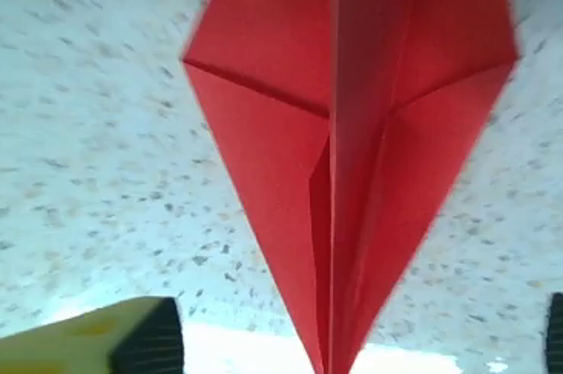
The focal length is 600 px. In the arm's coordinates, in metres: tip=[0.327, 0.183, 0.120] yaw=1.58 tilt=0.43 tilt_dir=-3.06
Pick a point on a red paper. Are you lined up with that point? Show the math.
Red paper: pixel (315, 112)
Where the gripper would land: (374, 210)
Error right in the image ~ -0.019 m
Error up in the image ~ 0.028 m
Image right, in the arm's axes = (cos(yaw), sin(yaw)) = (cos(1.58), sin(1.58)) = (-0.009, 1.000)
Image up, in the arm's axes = (-sin(yaw), cos(yaw)) = (-1.000, -0.009)
Move = error right * image right + error up * image up = -0.019 * (-0.009, 1.000) + 0.028 * (-1.000, -0.009) = (-0.028, -0.019) m
Target = tip + move = (0.327, 0.183) + (-0.028, -0.019) = (0.299, 0.164) m
Length of the move = sqrt((-0.028)**2 + (-0.019)**2) = 0.034 m
Lined up (within 0.02 m)? 0.034 >= 0.02, so no
